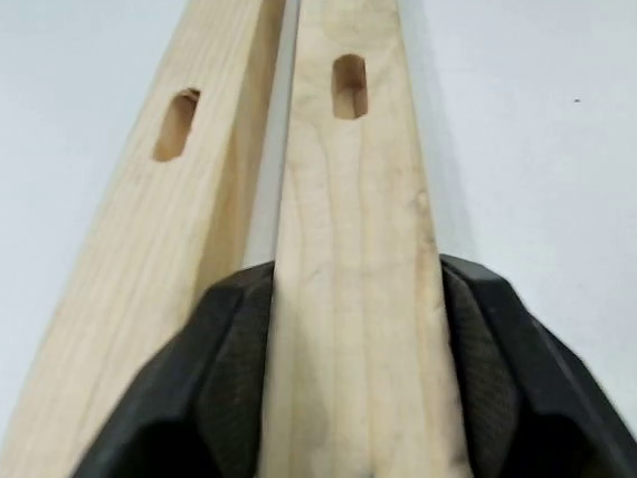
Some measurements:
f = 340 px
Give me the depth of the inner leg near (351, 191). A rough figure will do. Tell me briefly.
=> 94 mm from the camera.
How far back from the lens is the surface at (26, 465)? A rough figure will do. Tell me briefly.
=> Maybe 73 mm.
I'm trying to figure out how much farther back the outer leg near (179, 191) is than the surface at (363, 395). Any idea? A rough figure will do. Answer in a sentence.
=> The outer leg near (179, 191) is farther by 32 mm.
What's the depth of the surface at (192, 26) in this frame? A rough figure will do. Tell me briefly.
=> 144 mm, roughly.
